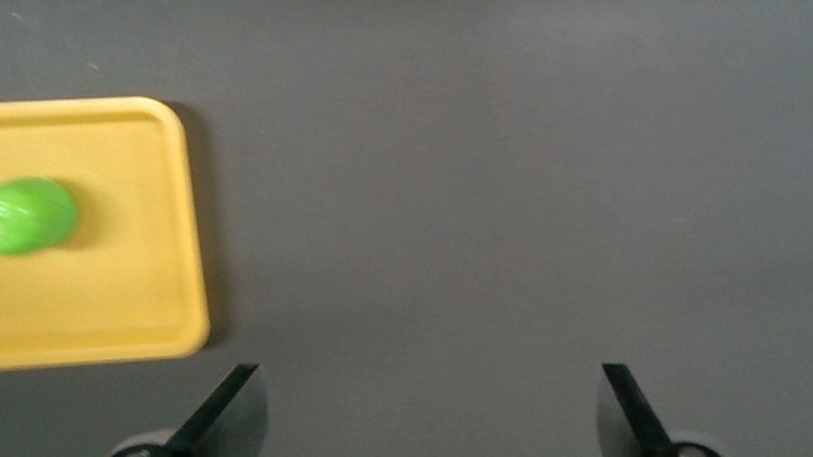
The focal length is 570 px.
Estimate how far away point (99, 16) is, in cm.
54.7
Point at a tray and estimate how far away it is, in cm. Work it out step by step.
Pixel: (114, 292)
Edge pixels: (87, 99), (98, 362)
Apparent size = √((98 − 87)² + (362 − 99)²) = 263 px
Physical size ≈ 26.9 cm
Distance = focal length × physical size ÷ apparent size = 570 × 26.9 ÷ 263 = 58.3 cm
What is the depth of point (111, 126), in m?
0.562
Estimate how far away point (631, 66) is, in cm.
59.0
